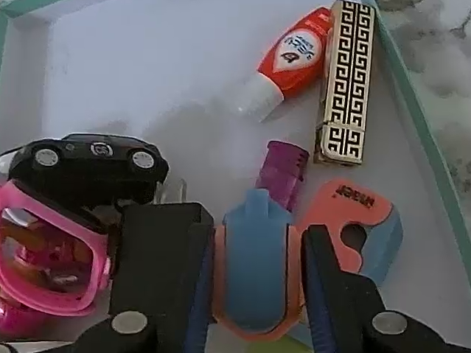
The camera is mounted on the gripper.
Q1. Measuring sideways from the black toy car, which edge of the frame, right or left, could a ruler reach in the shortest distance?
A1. Left.

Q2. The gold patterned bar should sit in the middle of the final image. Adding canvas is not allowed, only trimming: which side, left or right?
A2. Left.

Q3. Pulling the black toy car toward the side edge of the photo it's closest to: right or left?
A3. Left.

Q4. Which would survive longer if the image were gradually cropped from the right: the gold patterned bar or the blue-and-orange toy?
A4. The blue-and-orange toy.

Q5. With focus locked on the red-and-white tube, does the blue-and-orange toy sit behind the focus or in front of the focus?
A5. In front of the focus.

